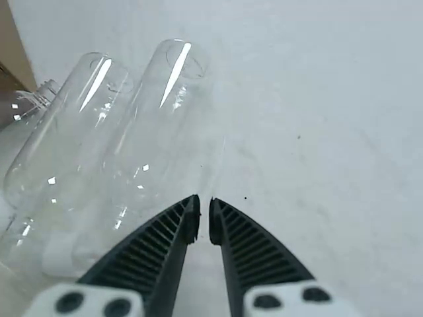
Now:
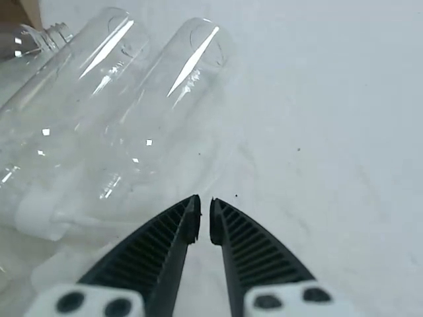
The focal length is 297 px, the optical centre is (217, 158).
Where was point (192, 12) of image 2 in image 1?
[164, 34]
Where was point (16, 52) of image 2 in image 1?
[15, 116]
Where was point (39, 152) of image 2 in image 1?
[52, 200]
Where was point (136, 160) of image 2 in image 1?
[140, 187]
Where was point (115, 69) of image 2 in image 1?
[107, 105]
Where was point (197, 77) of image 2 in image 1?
[183, 92]
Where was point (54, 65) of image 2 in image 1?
[49, 117]
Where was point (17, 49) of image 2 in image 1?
[15, 114]
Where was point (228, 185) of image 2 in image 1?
[233, 188]
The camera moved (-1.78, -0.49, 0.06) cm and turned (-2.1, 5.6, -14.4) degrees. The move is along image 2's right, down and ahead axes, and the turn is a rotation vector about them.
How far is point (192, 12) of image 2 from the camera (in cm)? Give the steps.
In image 1: (164, 34)
Lens distortion: small
With the camera's turn undone = (164, 34) rotated by (2.1, -5.6, 14.4) degrees = (168, 5)
Disparity in x = 168 - 192 = -24 px
Pixels from centre = 168 - 217 = -49 px
Depth = (focal length × move right - pixels from centre × move ahead) / disparity = (297 × (-1.78) - (-49) × 0.06) / (-24) = (-528.66 - (-2.94)) / (-24) = -525.72 / (-24) = 21.9 cm
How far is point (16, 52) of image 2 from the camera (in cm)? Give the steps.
In image 1: (15, 116)
Lens distortion: small
With the camera's turn undone = (15, 116) rotated by (2.1, -5.6, 14.4) degrees = (-12, 44)
Disparity in x = -12 - 16 = -28 px
Pixels from centre = -12 - 217 = -229 px
Depth = (focal length × move right - pixels from centre × move ahead) / disparity = (297 × (-1.78) - (-229) × 0.06) / (-28) = (-528.66 - (-13.74)) / (-28) = -514.92 / (-28) = 18.4 cm
